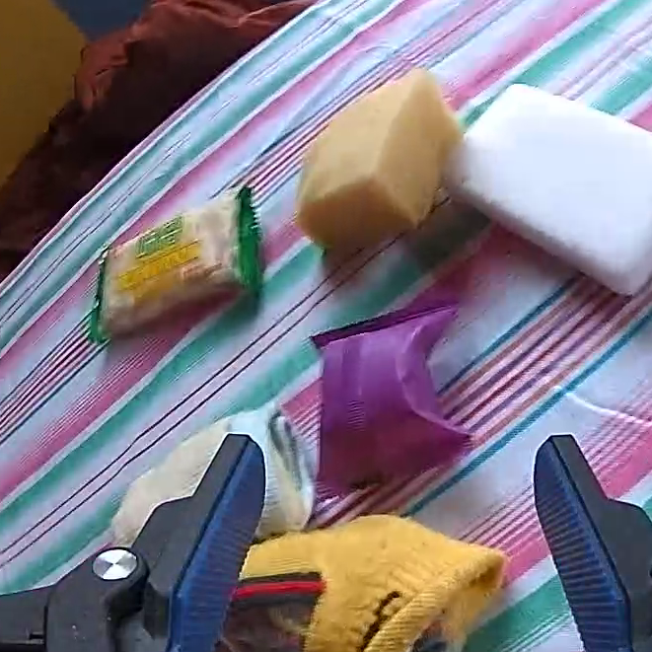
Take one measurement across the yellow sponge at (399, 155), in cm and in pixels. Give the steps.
True size: about 7.5 cm
Edges: (295, 208), (459, 126)
Apparent size = sqrt((459 - 295)^2 + (208 - 126)^2) = 183 px
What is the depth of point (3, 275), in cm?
58.9
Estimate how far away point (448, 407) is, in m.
0.21
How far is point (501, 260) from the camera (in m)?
0.23
